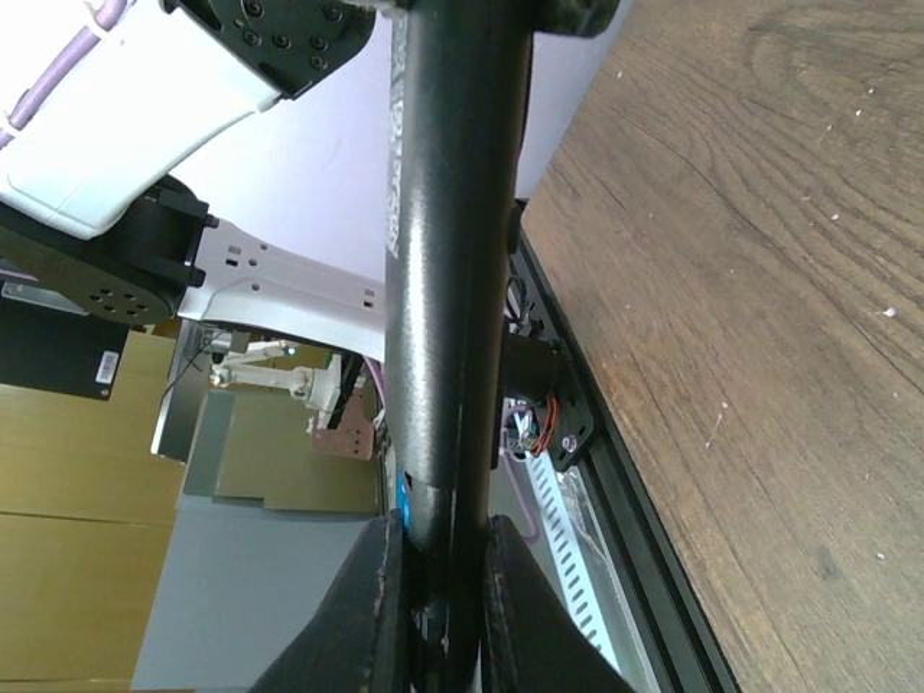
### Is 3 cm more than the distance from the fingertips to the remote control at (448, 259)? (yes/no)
no

